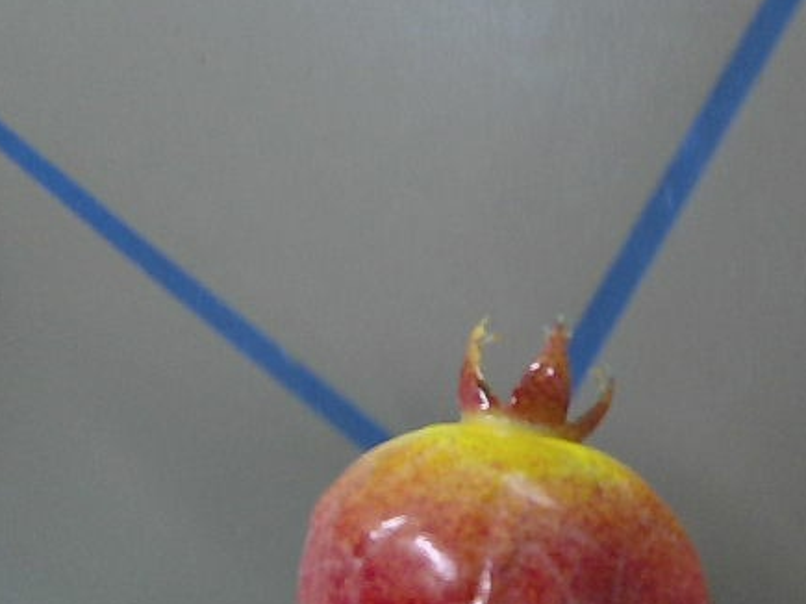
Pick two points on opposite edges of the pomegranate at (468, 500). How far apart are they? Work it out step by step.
True size ≈ 6.1 cm
Opposite edges: (319, 500), (660, 500)
Size in pixels = 660 - 319 = 341 px
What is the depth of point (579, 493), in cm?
14.0
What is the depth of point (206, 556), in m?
0.29
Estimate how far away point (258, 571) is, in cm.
28.1
